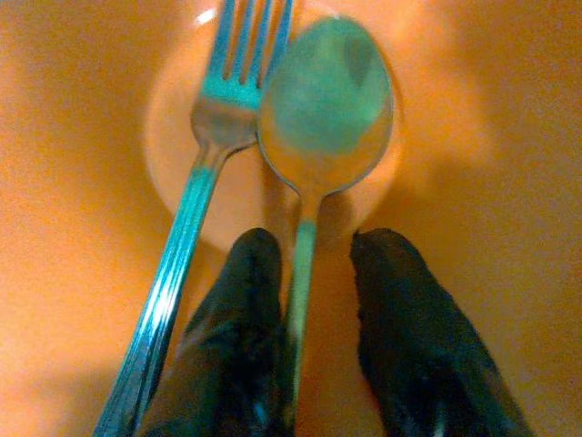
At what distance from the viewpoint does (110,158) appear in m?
0.115

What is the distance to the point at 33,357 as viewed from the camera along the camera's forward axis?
88 millimetres

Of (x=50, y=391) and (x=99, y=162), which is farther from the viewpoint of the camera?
(x=99, y=162)

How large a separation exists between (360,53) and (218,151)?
0.055m

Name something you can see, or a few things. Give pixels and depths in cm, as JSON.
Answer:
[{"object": "spoon", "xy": [324, 108], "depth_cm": 11.2}]

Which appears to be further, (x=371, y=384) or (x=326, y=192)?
(x=326, y=192)

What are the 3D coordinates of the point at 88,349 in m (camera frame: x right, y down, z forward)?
(-0.051, 0.034, 0.092)

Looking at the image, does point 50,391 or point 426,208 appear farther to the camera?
point 426,208

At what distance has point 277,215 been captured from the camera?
117 millimetres

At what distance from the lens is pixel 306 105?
112 millimetres

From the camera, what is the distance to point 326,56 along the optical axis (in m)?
0.115

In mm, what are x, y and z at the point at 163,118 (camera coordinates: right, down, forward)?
(-43, -32, 122)

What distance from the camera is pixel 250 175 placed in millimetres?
120

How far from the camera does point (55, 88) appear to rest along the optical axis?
10.7 cm

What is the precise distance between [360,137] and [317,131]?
0.044ft

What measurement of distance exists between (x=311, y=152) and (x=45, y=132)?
7.8cm

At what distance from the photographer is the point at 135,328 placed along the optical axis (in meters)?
0.095

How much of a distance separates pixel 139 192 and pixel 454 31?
107mm
